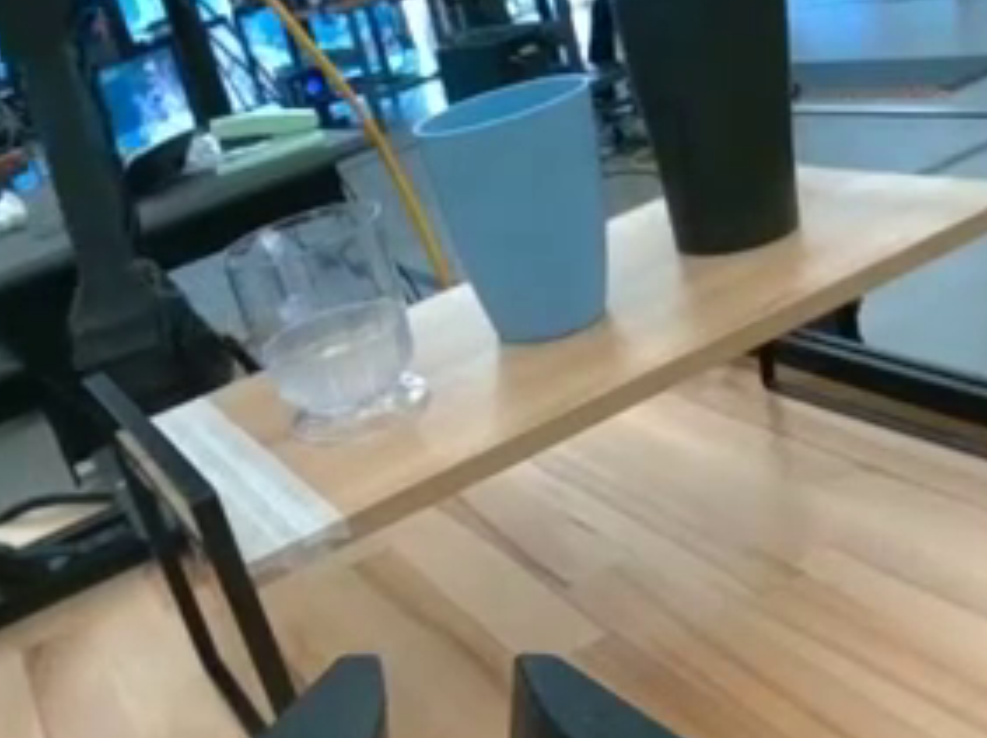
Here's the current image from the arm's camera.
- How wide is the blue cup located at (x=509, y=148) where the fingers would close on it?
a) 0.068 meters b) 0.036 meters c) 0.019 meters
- a
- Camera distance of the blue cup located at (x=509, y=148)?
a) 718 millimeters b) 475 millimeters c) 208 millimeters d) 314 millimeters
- b
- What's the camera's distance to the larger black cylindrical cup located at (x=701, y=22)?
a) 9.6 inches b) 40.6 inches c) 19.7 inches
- c
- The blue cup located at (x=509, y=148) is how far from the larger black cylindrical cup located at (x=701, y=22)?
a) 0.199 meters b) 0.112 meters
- b
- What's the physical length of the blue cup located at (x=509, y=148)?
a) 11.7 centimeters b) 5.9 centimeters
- a
